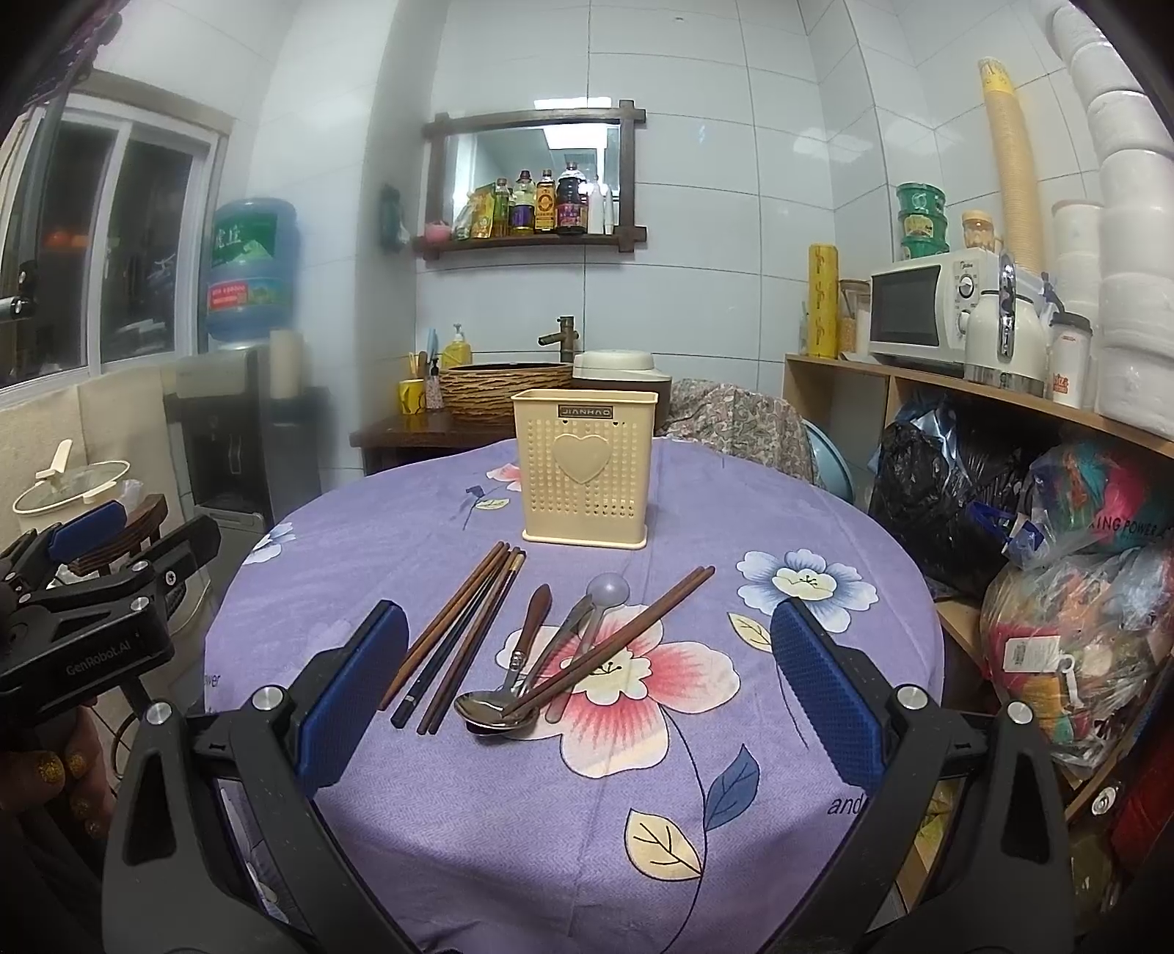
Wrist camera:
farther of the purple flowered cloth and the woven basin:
The woven basin.
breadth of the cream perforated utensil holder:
13.1 cm.
